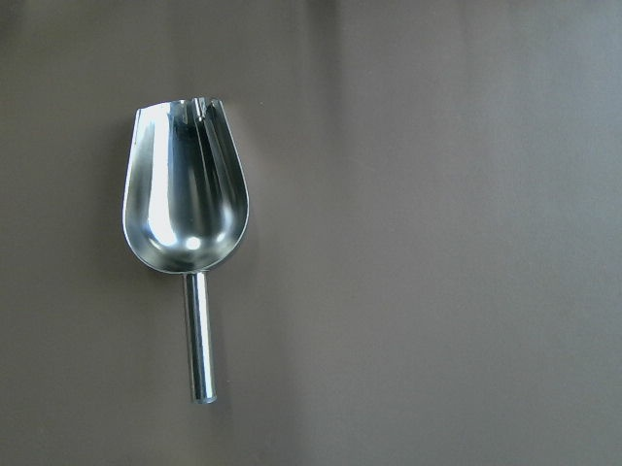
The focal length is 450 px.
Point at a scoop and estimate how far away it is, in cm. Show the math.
Position in the image: (187, 198)
Edges: (127, 242), (229, 253)
Span in pixels = sqrt((229 - 127)^2 + (253 - 242)^2) = 103 px
True span: about 7.6 cm
Depth = focal length * true span / span in pixels = 450 * 7.6 / 103 = 33.2 cm
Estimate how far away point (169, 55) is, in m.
0.376
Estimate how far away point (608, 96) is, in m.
0.357
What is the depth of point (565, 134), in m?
0.359
